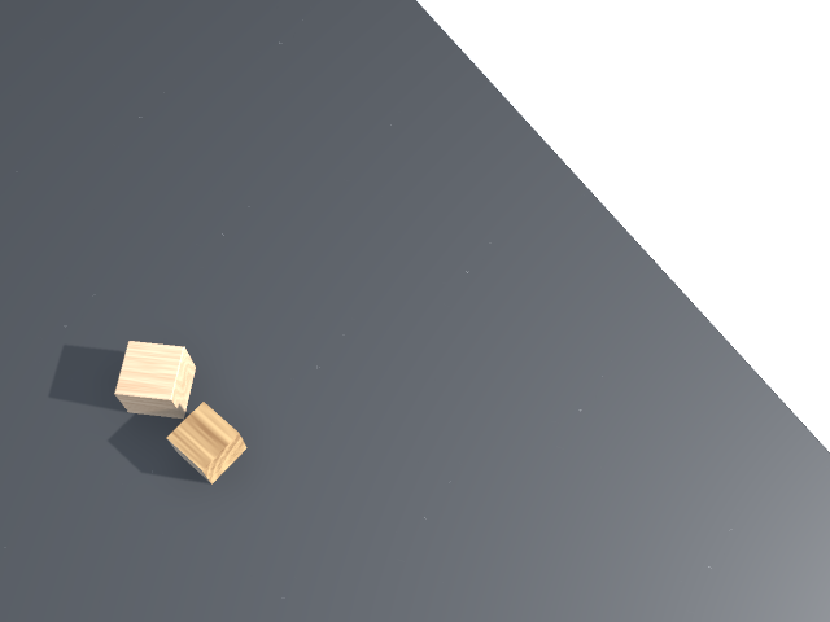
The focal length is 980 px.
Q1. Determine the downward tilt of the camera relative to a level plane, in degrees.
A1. 65°

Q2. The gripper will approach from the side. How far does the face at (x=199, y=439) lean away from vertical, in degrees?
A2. 90°

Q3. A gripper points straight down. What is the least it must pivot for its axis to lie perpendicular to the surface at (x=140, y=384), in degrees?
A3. 0°

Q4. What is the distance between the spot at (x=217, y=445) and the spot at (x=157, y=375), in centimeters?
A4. 7 centimeters

